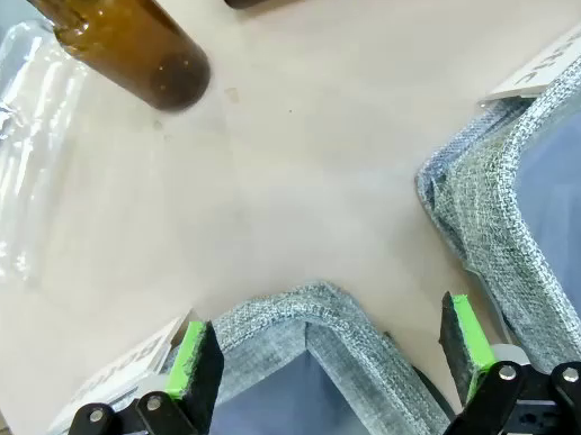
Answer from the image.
The spot at (x=259, y=406) is how far from the camera?
Options: 246mm | 114mm
Answer:
246mm
From the camera, how far is the bin at pixel (x=284, y=311)?
Options: 177mm | 358mm | 723mm | 1461mm
Answer:
177mm
What's the distance from my viewpoint to the spot at (x=235, y=253)?
Options: 124mm | 260mm
Answer:
260mm
Measure how far the bin at pixel (x=284, y=311) and the spot at (x=482, y=189) are from each other.
Options: 168mm | 57mm | 98mm | 289mm
Answer:
98mm
camera to the spot at (x=300, y=73) distance pls
Options: 163mm | 262mm | 420mm
Answer:
262mm
Estimate how far from the lens the spot at (x=257, y=202) is.
Options: 260mm | 560mm
Answer:
260mm
between the spot at (x=482, y=189) and the spot at (x=44, y=282) which is further from camera
Options: the spot at (x=482, y=189) | the spot at (x=44, y=282)
Answer:
the spot at (x=44, y=282)
What's the range from the camera to the spot at (x=399, y=80)?
Options: 128mm | 248mm | 483mm | 938mm
Answer:
248mm
